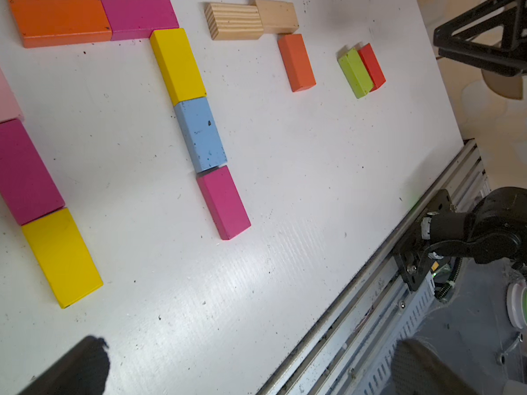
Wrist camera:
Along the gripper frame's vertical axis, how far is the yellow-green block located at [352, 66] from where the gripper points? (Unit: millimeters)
You'd move 39 millimeters up.
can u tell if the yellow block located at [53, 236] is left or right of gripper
Easy: left.
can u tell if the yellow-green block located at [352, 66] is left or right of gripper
Easy: right.
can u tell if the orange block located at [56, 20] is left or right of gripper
Easy: left.
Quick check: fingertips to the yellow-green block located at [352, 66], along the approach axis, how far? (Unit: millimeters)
372 millimeters or so.
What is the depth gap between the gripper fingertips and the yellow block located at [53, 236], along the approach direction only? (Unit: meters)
That'd be 0.100 meters.
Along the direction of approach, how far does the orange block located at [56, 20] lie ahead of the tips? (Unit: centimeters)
Estimated 18.0 centimeters.
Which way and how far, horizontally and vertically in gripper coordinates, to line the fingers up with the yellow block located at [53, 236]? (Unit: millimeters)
The gripper should go 132 millimeters left and 30 millimeters down.
